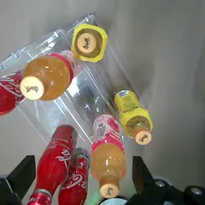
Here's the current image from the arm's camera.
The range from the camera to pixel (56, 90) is 22.7cm.
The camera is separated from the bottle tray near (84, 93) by 49.7cm.
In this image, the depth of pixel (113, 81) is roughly 48.6cm.
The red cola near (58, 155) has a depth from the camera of 26.5cm.
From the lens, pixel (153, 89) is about 49.7cm away.
